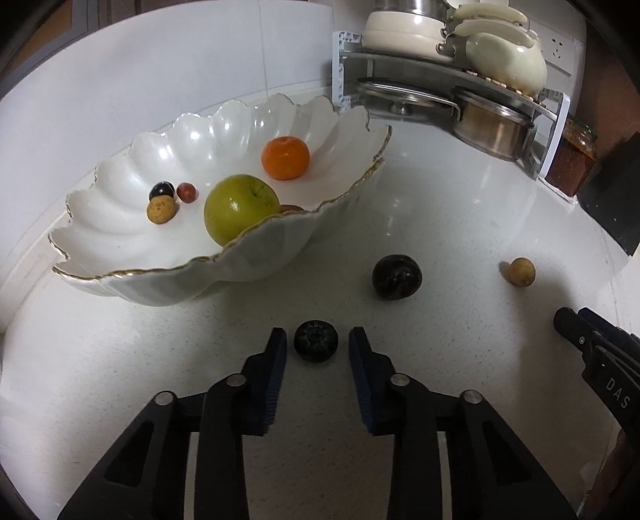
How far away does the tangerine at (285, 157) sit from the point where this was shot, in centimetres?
19.6 cm

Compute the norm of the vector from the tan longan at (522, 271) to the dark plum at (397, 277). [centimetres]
10.7 cm

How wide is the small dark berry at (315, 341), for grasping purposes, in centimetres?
2.2 cm

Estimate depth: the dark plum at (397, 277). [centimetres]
12.9 cm

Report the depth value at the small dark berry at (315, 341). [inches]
4.6 in

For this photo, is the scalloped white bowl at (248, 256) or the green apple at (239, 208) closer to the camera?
the scalloped white bowl

